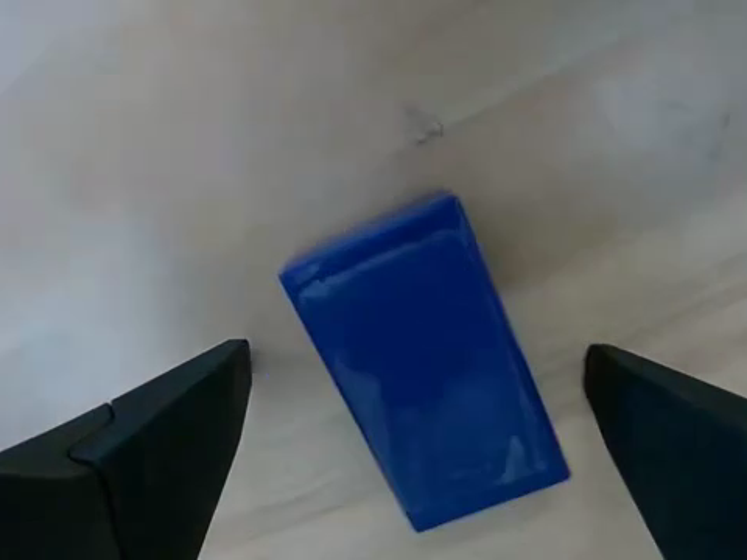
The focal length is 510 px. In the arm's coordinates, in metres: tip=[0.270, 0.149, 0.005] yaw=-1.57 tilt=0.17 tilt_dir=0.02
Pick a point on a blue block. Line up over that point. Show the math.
Blue block: pixel (424, 381)
Spot straight below the gripper: (418, 371)
Offset right in the image ≈ -0.001 m
Offset up in the image ≈ 0.005 m
Image right, in the arm's axes = (cos(yaw), sin(yaw)) = (cos(-1.57), sin(-1.57)) = (0.001, -1.000)
Image up, in the arm's axes = (-sin(yaw), cos(yaw)) = (1.000, 0.001)
Move = offset right · image right + offset up · image up = -0.001 · (0.001, -1.000) + 0.005 · (1.000, 0.001) = (0.005, 0.001) m
Goal = tip + move = (0.270, 0.149) + (0.005, 0.001) = (0.275, 0.150) m
Distance to move = √(0.005² + 0.001²) = 0.005 m
Lined up already (within 0.02 m)? 0.005 < 0.02, so yes
